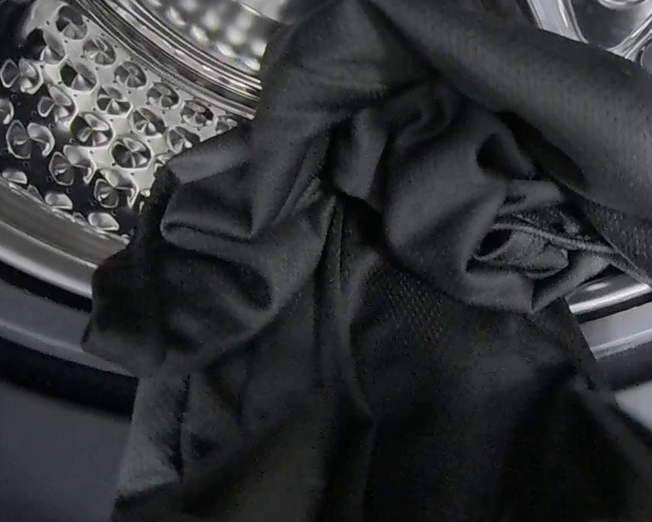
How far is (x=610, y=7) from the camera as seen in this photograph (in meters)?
0.20

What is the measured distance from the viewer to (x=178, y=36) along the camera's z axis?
254mm

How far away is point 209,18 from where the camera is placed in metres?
0.25

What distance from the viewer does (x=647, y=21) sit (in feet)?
0.63

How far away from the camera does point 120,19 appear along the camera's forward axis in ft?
0.78

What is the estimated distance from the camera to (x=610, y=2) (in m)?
0.20
